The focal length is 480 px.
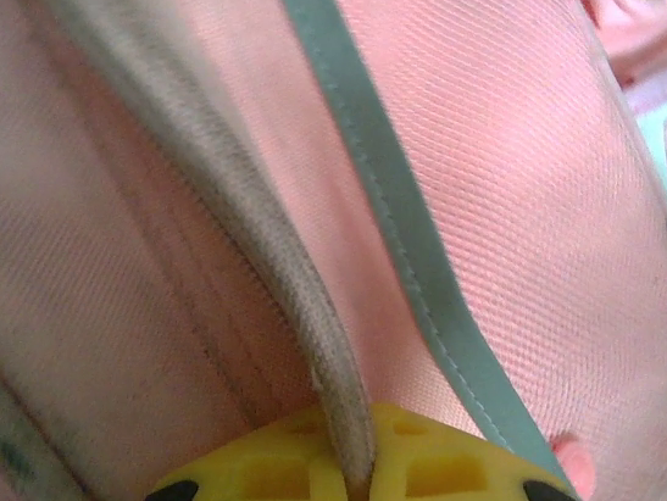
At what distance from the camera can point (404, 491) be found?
6.3 cm

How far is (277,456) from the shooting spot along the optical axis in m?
0.071

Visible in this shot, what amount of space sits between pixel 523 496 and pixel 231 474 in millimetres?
39

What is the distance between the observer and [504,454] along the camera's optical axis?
72mm

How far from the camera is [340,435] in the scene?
69 mm

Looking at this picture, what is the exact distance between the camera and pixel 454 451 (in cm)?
7.2

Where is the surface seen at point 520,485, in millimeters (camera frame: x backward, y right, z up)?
(-63, 25, -31)

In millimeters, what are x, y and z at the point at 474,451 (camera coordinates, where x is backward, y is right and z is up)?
(-72, 22, -31)

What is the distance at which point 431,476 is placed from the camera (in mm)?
71

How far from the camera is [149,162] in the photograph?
0.076 meters

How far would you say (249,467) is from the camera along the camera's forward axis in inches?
2.72

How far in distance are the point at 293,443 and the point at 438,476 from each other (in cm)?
2.2

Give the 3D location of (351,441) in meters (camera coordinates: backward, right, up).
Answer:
(-0.069, 0.003, -0.027)

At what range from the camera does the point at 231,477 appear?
0.065m
